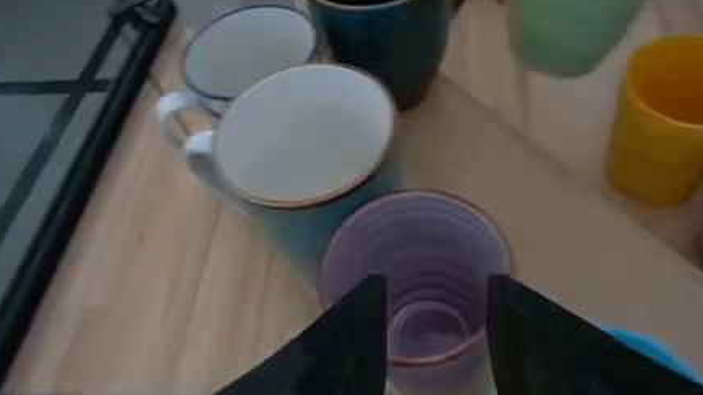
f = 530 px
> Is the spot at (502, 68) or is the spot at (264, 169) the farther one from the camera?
the spot at (502, 68)
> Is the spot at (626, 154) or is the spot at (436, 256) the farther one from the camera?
the spot at (626, 154)
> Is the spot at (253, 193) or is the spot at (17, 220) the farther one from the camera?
the spot at (17, 220)
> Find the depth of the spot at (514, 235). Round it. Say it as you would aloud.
thirty-four centimetres
